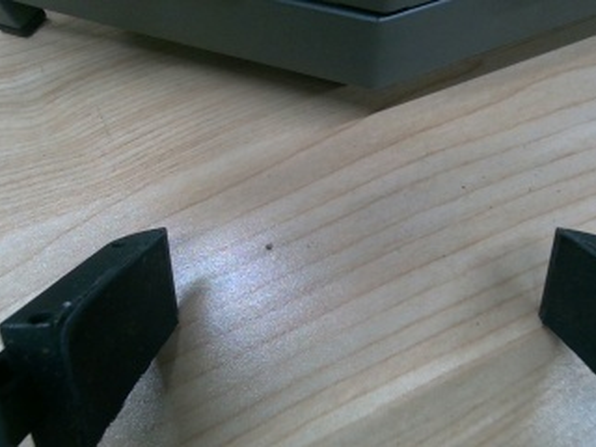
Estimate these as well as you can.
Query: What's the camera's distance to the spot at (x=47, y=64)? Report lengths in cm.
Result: 16.2cm.
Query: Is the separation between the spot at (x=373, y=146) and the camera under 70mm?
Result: Nope.
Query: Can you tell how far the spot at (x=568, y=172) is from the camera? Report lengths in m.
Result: 0.140m.
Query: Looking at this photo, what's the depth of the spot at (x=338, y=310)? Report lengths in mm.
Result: 119mm.
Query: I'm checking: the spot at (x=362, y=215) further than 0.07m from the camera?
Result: Yep.
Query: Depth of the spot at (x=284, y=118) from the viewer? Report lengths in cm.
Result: 15.2cm.
